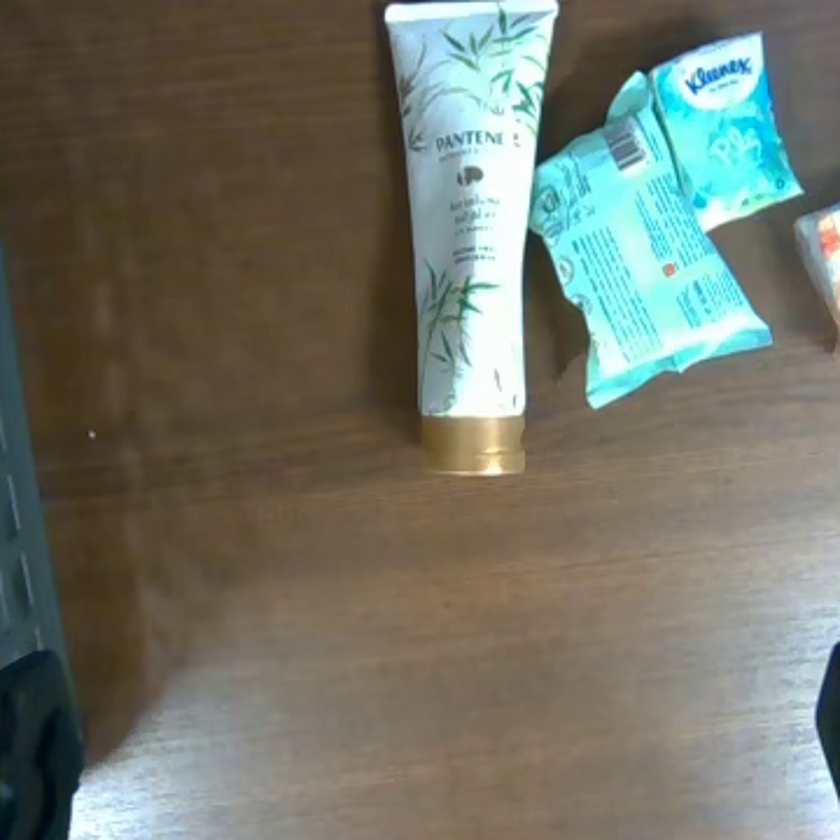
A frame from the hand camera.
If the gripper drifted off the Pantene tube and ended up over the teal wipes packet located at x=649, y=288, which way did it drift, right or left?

right

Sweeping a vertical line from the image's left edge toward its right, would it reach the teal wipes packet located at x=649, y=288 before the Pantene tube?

no

